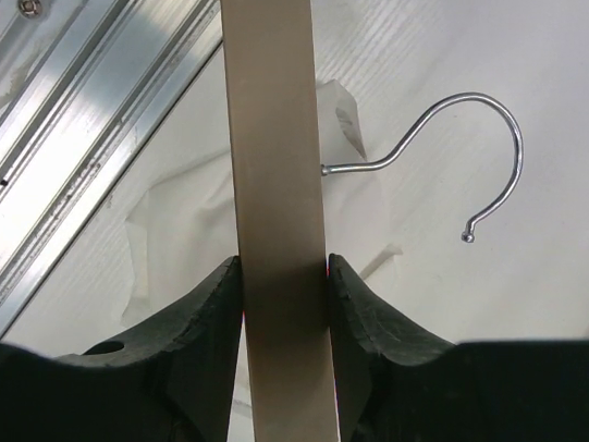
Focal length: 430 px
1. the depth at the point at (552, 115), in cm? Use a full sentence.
The distance from the camera to the point at (552, 115) is 25.4 cm.
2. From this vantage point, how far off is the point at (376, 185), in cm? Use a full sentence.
The point at (376, 185) appears at a camera distance of 24.5 cm.
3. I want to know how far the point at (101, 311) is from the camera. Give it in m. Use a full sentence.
Measured from the camera, the point at (101, 311) is 0.250 m away.
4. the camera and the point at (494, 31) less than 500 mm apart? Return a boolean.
True
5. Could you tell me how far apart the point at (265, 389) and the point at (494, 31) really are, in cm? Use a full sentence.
In the real scene, the point at (265, 389) and the point at (494, 31) are separated by 22.2 cm, point to point.
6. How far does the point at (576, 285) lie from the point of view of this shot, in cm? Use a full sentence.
From the viewpoint of this photo, the point at (576, 285) is 29.4 cm away.
